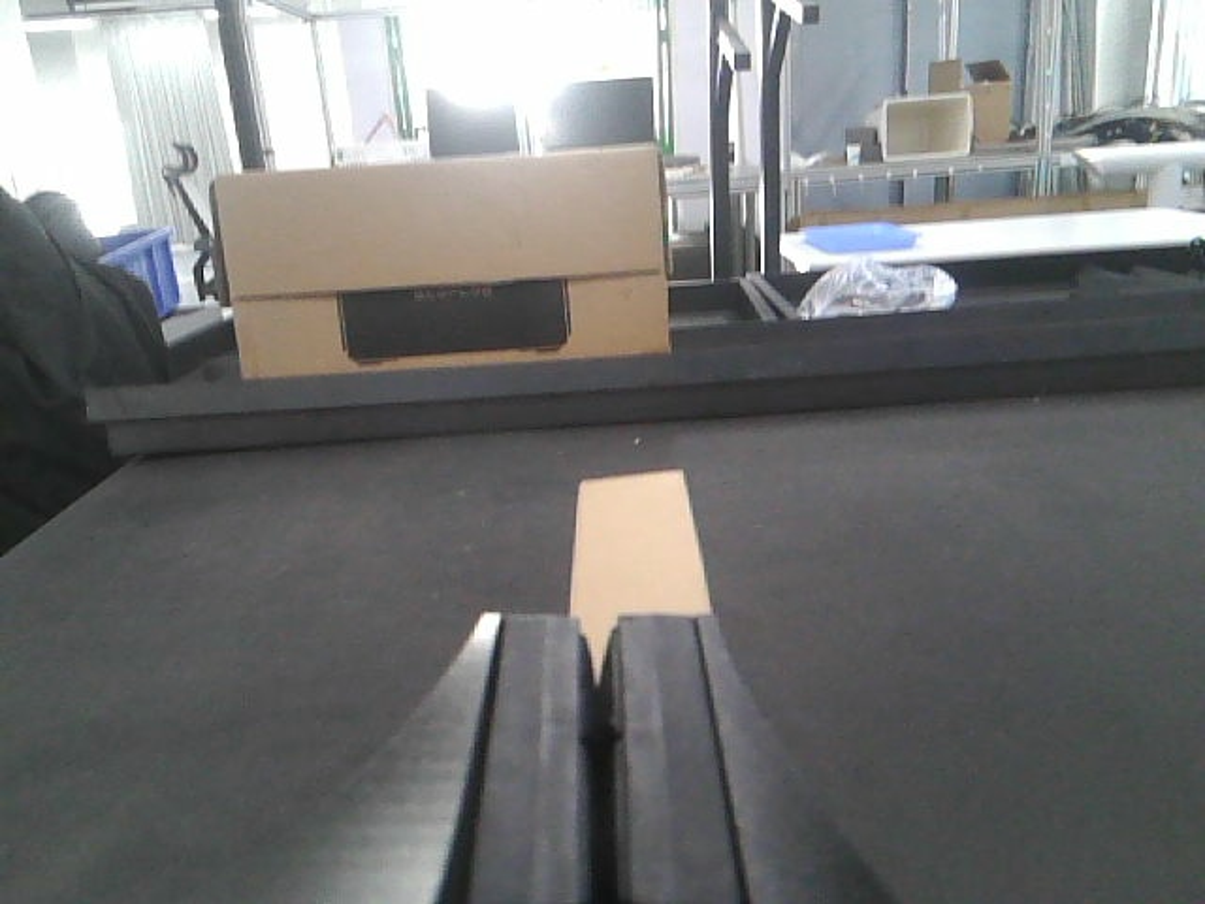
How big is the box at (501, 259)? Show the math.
True size ≈ 46.0 cm
Endpoints: (227, 279), (662, 248)
Size in the image = √((662 - 227)² + (279 - 248)²) = 436 px
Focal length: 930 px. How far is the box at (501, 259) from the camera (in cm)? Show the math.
Depth = focal length × true size / size in the image = 930 × 46.0 / 436 = 98.1 cm
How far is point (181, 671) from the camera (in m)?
0.610
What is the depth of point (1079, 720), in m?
0.488
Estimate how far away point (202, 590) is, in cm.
71.6
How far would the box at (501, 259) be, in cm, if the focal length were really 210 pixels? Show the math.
Depth = focal length × true size / size in the image = 210 × 46.0 / 436 = 22.2 cm
